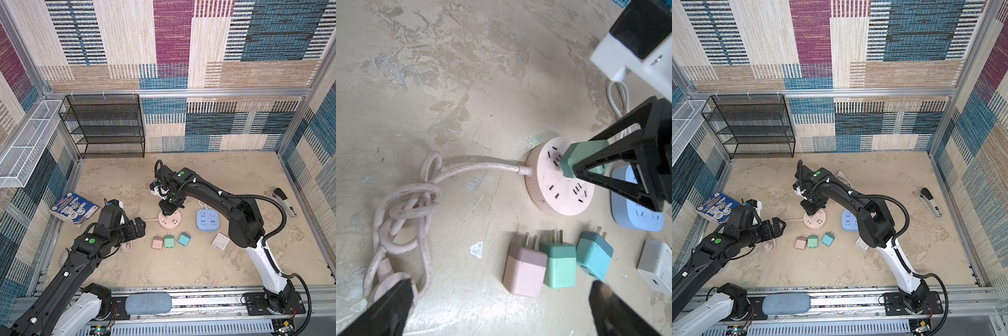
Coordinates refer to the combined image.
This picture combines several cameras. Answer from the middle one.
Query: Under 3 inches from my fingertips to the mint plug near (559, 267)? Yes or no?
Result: no
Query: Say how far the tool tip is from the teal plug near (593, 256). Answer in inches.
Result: approximately 8.3 inches
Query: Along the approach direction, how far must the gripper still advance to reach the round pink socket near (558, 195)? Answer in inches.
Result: approximately 5.4 inches
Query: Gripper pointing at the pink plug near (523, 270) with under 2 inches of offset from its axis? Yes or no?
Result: no
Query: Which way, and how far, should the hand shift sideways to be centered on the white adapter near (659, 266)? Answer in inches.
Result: right 9.9 inches
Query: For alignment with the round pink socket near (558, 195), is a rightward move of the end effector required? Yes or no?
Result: yes
